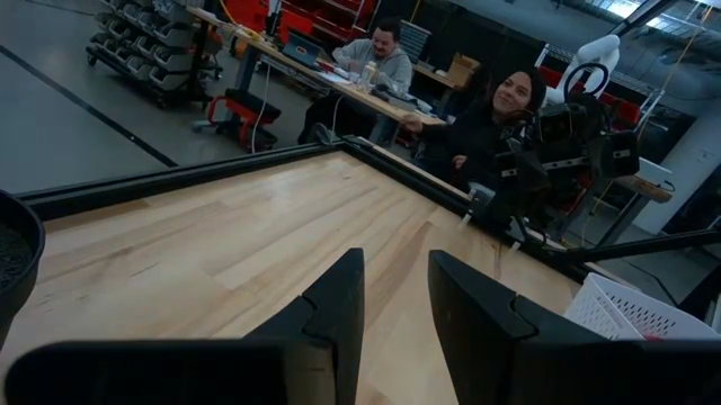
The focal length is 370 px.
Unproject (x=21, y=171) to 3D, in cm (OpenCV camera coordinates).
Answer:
(-153.6, -15.5, 162.5)

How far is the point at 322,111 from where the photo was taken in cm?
266.3

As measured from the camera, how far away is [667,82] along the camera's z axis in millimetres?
4145

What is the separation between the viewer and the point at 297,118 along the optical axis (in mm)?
3557

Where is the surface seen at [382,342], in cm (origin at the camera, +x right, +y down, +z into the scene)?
(1.9, 13.1, 34.7)

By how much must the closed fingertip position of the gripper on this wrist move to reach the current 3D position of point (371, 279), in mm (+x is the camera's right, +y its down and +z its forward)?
(0, 68, 320)

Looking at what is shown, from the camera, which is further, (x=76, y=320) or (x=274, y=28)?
(x=274, y=28)

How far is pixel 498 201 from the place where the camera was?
73.0 cm

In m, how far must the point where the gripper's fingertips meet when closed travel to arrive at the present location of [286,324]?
0.052

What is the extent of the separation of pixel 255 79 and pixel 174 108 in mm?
988

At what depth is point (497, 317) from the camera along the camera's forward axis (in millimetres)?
65

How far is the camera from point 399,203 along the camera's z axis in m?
0.685

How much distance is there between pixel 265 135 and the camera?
3.027 metres

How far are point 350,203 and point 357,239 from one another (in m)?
0.108

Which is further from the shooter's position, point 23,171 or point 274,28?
point 274,28

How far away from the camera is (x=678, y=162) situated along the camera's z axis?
4.211 meters

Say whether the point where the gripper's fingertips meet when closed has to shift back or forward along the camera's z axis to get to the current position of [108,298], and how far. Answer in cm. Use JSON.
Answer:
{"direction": "forward", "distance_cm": 16.2}

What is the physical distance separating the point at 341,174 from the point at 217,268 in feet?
1.240

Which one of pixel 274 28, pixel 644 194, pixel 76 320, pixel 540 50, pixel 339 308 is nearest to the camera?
pixel 339 308

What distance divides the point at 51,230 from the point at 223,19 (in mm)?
2828

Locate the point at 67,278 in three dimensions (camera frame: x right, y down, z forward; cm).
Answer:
(-22.3, 5.5, 27.1)

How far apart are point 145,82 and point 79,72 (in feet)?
1.622

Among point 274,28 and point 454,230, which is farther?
point 274,28

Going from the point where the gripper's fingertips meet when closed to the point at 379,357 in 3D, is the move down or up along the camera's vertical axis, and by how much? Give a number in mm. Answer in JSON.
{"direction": "down", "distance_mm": 118}

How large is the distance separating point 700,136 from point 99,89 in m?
5.966

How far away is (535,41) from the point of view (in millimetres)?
4388

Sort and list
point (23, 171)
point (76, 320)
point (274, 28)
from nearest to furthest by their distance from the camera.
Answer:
point (76, 320), point (23, 171), point (274, 28)
